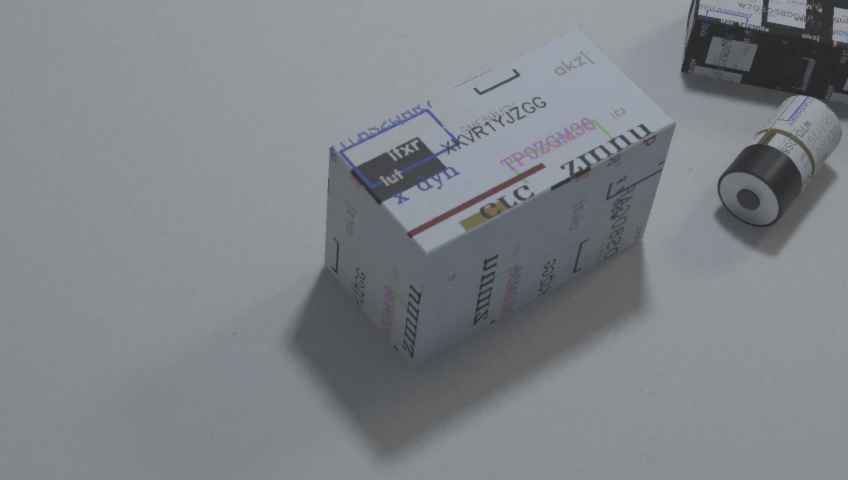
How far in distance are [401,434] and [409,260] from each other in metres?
0.076

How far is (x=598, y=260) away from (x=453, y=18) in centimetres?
16.7

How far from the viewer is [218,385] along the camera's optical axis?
0.668 metres

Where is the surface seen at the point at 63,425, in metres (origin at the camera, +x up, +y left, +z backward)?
(-0.075, 0.146, -0.650)

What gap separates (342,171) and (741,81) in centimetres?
24.9

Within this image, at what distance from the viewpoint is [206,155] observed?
2.449 feet

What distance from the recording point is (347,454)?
65.2 centimetres

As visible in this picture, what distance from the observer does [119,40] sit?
78.9 cm

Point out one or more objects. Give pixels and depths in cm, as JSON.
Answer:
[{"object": "battery", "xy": [779, 161], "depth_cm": 72.8}]

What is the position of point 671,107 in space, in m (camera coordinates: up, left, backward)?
(0.065, -0.122, -0.789)

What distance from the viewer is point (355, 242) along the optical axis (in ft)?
2.203

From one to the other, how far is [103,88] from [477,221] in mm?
231

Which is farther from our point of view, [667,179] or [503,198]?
[667,179]

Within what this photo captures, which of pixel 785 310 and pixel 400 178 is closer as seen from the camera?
pixel 400 178

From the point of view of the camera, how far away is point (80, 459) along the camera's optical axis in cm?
64.1

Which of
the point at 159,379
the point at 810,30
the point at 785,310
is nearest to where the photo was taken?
the point at 159,379

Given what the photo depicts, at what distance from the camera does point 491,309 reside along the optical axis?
688 mm

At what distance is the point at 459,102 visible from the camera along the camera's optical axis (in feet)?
2.201
